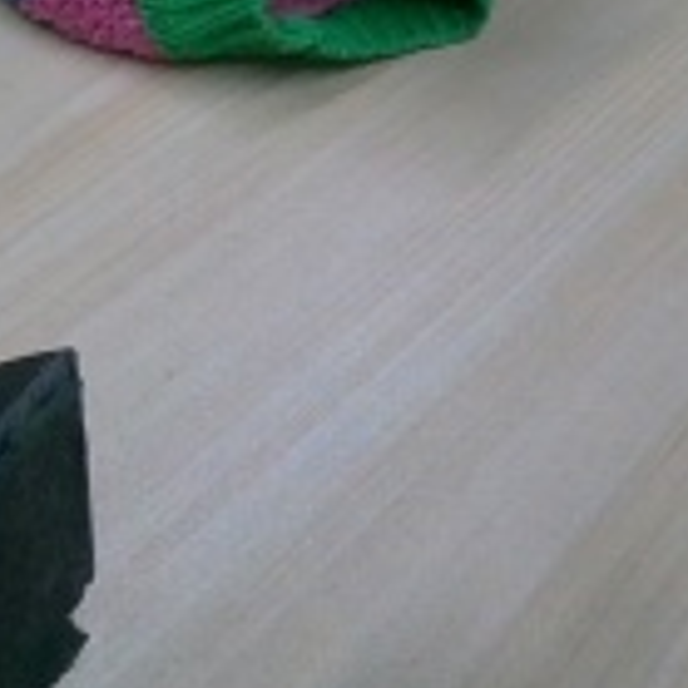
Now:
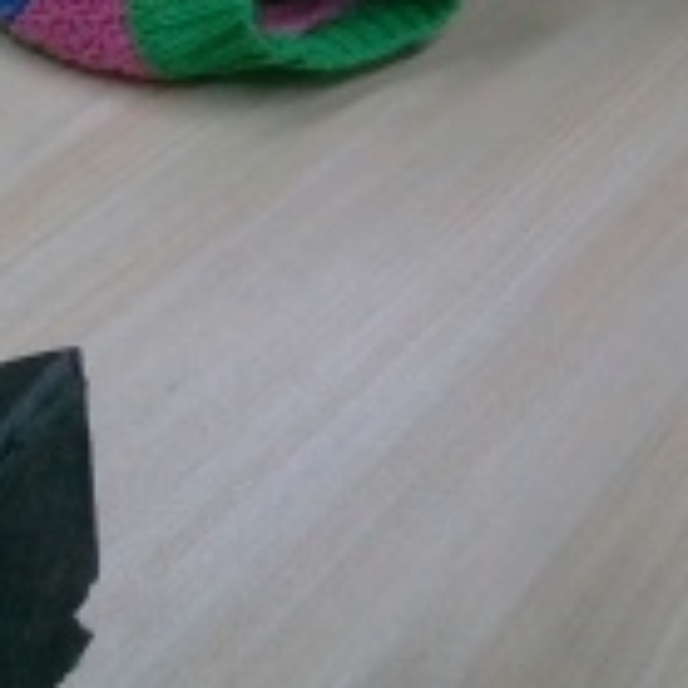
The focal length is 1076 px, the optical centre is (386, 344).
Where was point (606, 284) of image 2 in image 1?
[626, 275]
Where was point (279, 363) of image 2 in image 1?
[281, 351]
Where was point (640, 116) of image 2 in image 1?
[669, 99]
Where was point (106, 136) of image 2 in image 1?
[113, 111]
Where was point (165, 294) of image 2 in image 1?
[167, 276]
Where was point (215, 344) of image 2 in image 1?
[216, 329]
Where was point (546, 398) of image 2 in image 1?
[559, 394]
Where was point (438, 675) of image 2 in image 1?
[432, 682]
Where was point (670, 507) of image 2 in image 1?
[684, 511]
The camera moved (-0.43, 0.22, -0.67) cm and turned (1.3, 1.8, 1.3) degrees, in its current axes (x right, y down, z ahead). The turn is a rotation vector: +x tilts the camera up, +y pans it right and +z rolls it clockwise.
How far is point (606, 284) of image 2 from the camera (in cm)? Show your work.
Same point in image 1: (626, 275)
Lens distortion: small
Corrected for the turn = (626, 275) rotated by (-1.3, -1.8, -1.3) degrees = (589, 295)
Shift in x = 589 - 606 = -17 px
Pixels from centre = 589 - 386 = 203 px
Depth = (focal length * move right - pixels from centre * move ahead) / shift = (1076 * (-0.43) - 203 * (-0.67)) / (-17) = (-462.68 - (-136.01)) / (-17) = -326.67 / (-17) = 19.2 cm
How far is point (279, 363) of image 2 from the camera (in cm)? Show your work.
Same point in image 1: (281, 351)
Lens distortion: small
Corrected for the turn = (281, 351) rotated by (-1.3, -1.8, -1.3) degrees = (247, 378)
Shift in x = 247 - 279 = -32 px
Pixels from centre = 247 - 386 = -139 px
Depth = (focal length * move right - pixels from centre * move ahead) / shift = (1076 * (-0.43) - (-139) * (-0.67)) / (-32) = (-462.68 - 93.13) / (-32) = -555.81 / (-32) = 17.4 cm
